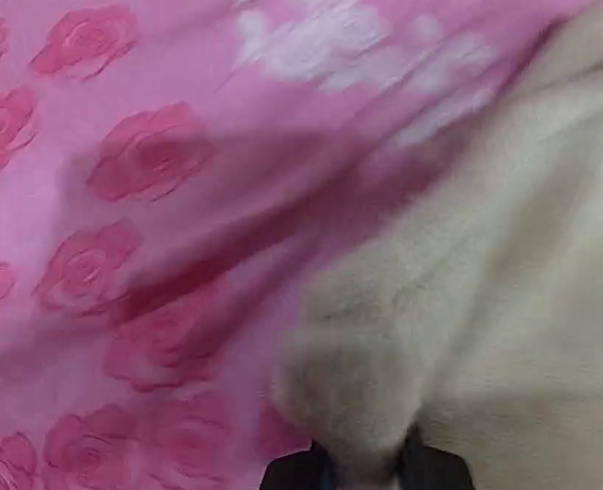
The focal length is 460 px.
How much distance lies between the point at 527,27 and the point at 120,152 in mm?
171

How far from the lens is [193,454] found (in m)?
0.103

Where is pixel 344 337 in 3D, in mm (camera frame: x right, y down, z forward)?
(10, 23, 111)

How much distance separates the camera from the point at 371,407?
0.104m

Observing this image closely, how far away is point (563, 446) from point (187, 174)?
0.497ft

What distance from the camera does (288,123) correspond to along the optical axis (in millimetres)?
130

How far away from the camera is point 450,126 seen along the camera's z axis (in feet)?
0.476

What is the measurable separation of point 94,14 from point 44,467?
0.135 meters

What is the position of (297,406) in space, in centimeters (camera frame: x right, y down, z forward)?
(-0.2, 3.9, 10.5)

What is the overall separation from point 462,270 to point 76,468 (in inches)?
4.77

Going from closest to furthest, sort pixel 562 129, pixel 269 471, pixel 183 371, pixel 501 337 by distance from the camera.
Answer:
pixel 269 471 < pixel 183 371 < pixel 501 337 < pixel 562 129

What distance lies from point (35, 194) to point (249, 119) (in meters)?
0.064

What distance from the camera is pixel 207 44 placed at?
13.2 cm

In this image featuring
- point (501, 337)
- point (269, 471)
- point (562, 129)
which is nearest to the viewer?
point (269, 471)

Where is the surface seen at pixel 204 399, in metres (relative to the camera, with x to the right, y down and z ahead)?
(-0.025, 0.037, 0.107)

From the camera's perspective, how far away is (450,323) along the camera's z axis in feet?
0.415

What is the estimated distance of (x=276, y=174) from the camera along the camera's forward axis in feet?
0.411

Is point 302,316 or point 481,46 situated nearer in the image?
point 302,316

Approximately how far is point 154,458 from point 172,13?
131 mm

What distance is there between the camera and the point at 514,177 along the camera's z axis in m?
0.143

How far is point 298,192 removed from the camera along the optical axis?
4.96 inches

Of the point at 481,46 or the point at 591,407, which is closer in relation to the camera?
the point at 591,407

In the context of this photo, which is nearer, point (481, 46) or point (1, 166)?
point (1, 166)
